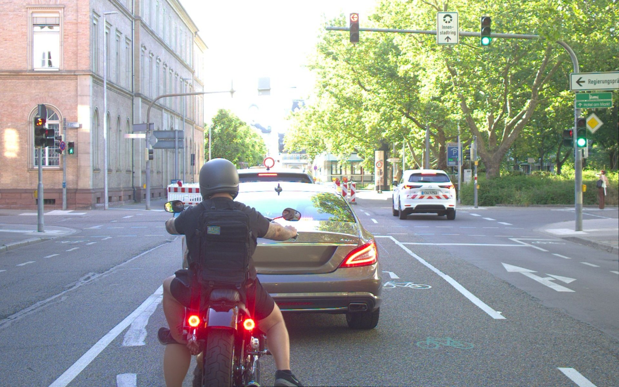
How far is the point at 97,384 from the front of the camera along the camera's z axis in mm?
8171

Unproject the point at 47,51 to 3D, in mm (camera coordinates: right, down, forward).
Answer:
(-11484, -6054, 48782)

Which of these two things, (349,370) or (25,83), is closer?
(349,370)

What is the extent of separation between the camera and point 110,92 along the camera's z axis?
5118cm

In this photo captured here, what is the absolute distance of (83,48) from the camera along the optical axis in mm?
48312

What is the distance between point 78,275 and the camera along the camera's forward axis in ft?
56.2

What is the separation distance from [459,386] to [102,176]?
41.9m

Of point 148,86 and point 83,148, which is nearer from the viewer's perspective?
point 83,148

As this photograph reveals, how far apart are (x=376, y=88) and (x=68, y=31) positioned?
3194 centimetres

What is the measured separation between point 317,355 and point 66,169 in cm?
4052

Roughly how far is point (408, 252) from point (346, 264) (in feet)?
39.7

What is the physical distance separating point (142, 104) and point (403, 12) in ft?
53.2

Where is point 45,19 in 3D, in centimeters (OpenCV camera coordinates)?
(-1148, -739, 4839)

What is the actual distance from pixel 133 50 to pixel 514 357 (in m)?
49.8

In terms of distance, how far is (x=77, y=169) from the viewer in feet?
158

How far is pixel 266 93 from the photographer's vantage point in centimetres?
5176

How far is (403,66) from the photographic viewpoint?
69.3 metres

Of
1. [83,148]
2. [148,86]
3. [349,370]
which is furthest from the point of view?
[148,86]

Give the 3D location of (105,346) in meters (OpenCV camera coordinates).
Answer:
(-1.81, 1.39, 9.88)

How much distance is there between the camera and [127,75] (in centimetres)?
5664

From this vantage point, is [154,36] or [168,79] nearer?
[154,36]

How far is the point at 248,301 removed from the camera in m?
6.93

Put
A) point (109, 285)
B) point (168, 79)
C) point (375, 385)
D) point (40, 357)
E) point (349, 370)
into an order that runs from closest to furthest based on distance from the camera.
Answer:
point (375, 385)
point (349, 370)
point (40, 357)
point (109, 285)
point (168, 79)
